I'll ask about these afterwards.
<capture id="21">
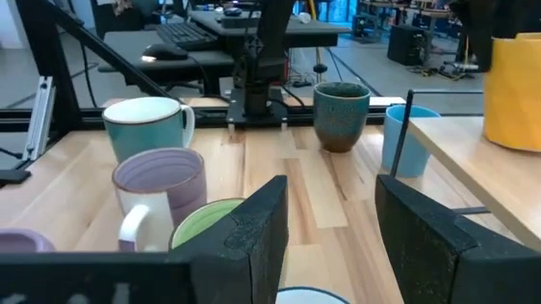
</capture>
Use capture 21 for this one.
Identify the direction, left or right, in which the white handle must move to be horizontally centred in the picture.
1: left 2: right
2
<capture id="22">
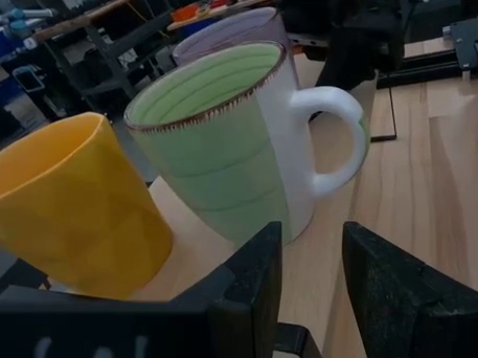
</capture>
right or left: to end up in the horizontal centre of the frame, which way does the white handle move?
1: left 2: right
1
